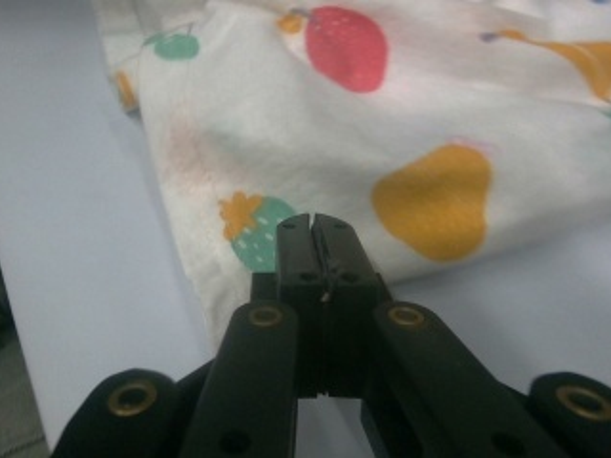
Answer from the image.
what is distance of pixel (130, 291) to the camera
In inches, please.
About 5 inches from the camera.
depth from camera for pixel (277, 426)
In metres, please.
Somewhere near 0.05 metres.
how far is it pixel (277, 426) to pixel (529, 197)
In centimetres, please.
It comes to 8 centimetres.
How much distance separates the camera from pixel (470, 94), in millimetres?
I'd say 134 millimetres.
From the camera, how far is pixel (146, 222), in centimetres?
13 centimetres or so.
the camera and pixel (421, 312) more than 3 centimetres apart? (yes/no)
yes
